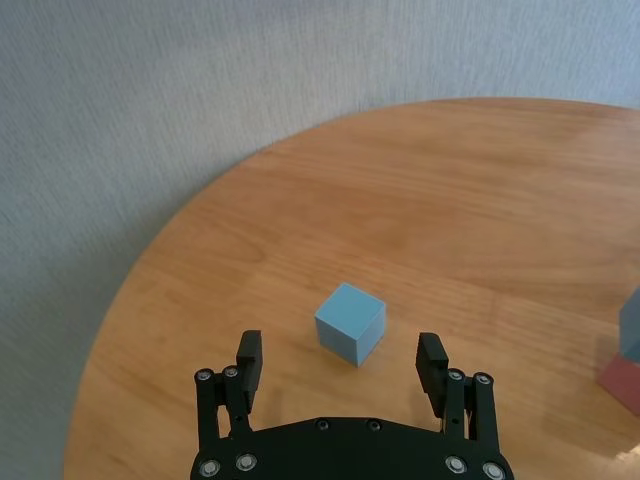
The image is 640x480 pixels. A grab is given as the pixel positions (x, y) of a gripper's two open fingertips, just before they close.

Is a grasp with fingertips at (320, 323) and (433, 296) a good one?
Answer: No

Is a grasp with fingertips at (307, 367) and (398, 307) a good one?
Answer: Yes

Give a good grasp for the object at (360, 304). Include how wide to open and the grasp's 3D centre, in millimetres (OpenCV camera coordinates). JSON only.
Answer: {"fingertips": [[292, 344], [410, 318]], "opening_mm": 75, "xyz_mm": [23, 54, 242]}

